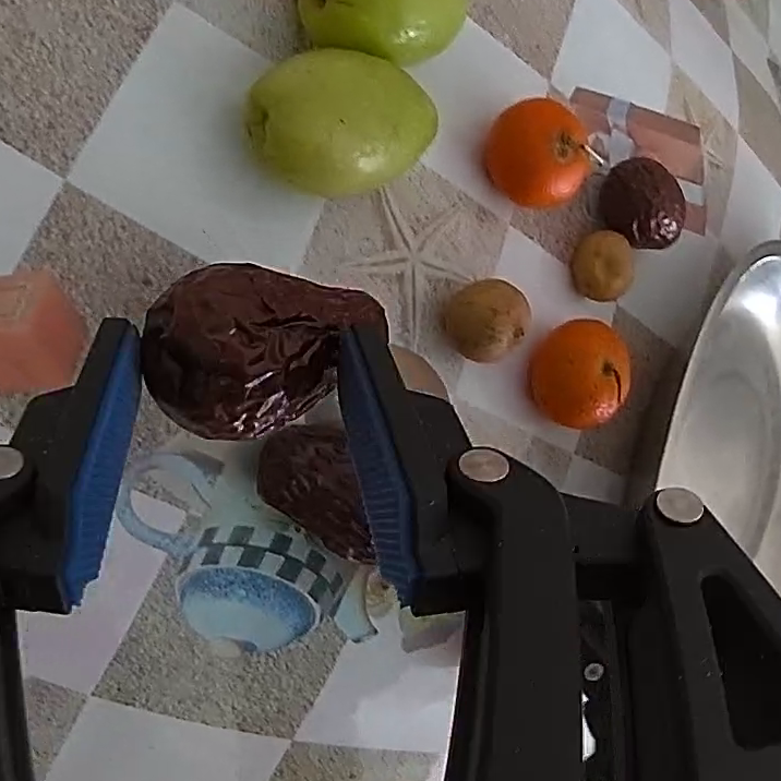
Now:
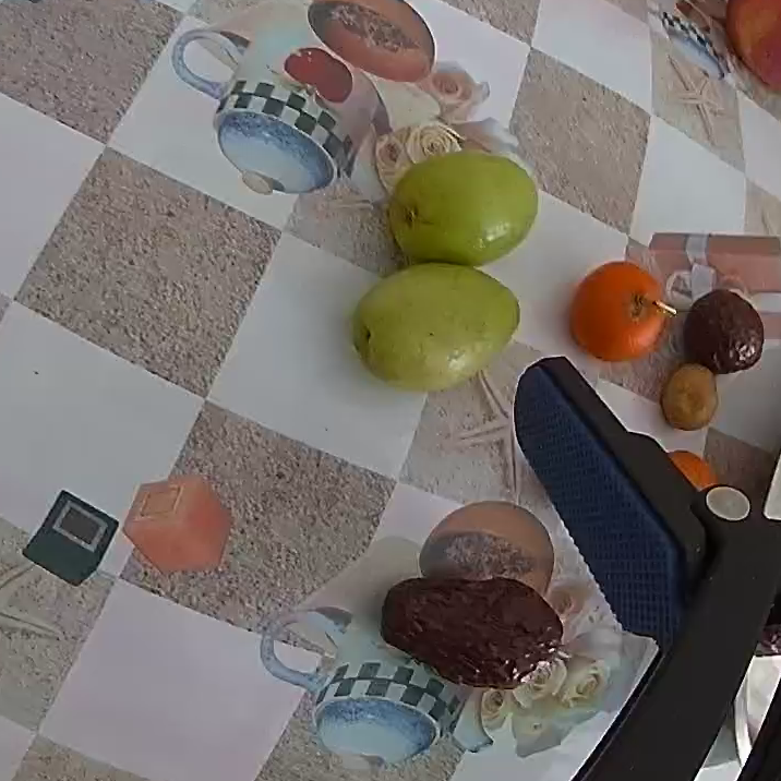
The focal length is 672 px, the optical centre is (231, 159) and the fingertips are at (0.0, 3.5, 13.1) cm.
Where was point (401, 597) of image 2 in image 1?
[285, 445]
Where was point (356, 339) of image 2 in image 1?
[249, 123]
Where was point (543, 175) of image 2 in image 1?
out of view
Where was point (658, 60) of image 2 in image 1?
out of view
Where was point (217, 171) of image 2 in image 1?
out of view
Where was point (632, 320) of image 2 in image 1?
[556, 159]
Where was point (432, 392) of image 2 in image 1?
[331, 199]
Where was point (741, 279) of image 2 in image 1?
[659, 157]
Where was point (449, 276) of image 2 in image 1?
[365, 64]
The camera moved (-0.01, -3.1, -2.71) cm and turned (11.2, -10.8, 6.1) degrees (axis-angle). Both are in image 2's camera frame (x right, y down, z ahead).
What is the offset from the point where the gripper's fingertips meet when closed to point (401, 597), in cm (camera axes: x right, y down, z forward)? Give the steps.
Same point in image 1: (285, 445)
Lens distortion: too large to triangulate
Estimated depth: about 15.6 cm
Right of the camera: about 4.8 cm
Down from the camera: about 12.4 cm
From the fingertips = (right, down, depth) - fingertips = (4.8, 12.4, 15.6) - (0.0, 3.5, 13.1) = (4.8, 8.9, 2.5) cm
Would the fingertips close on that exact spot? no
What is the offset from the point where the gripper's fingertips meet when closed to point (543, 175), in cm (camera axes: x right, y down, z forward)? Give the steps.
Same point in image 1: out of view, so can't triangulate
Estimated depth: about 23.7 cm
Right of the camera: about 11.9 cm
Down from the camera: about 0.6 cm
From the fingertips = (right, down, depth) - fingertips = (11.9, 0.6, 23.7) - (0.0, 3.5, 13.1) = (11.9, -2.9, 10.6) cm
Would the fingertips close on that exact spot? no
